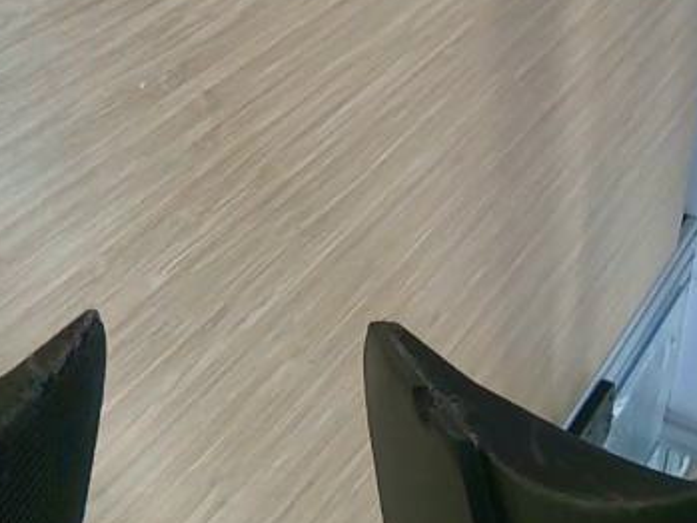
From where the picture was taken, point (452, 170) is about 13.5 in away.
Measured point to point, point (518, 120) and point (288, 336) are 6.7 in apart.
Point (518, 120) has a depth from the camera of 15.0 in.
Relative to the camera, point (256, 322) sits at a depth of 10.3 in.
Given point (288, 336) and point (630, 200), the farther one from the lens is point (630, 200).
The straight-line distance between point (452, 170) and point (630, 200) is 10.9 in.
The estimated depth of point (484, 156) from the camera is 14.4 in.
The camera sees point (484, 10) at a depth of 12.7 in.
